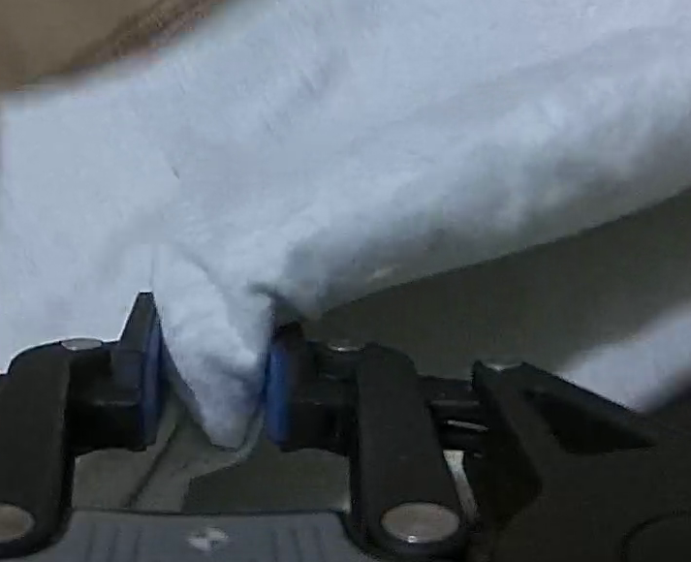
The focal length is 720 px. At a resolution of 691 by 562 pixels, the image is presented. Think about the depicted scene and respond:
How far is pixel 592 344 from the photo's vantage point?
0.613 feet

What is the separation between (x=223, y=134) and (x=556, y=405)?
0.18m

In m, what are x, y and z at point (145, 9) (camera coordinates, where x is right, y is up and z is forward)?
(-0.109, 0.151, 0.368)

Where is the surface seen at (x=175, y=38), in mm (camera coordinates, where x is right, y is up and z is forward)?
(-88, 127, 354)

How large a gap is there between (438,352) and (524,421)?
0.10 m

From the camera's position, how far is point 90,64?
1.201ft

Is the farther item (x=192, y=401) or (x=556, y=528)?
(x=192, y=401)

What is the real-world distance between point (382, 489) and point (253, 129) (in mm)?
185

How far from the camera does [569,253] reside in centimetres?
19.7

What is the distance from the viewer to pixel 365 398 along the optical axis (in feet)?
0.31

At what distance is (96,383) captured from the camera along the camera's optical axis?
0.10 metres

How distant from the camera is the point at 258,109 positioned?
0.25 metres

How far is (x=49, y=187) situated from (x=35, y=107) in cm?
5.1

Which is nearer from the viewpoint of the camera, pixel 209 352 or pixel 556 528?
pixel 556 528

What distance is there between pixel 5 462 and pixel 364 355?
5.5 centimetres

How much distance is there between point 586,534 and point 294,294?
0.08 metres

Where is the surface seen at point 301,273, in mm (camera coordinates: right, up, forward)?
(-8, 1, 131)

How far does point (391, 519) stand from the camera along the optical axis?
0.224 feet

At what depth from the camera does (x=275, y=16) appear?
0.938 feet

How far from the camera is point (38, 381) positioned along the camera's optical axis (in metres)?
0.09
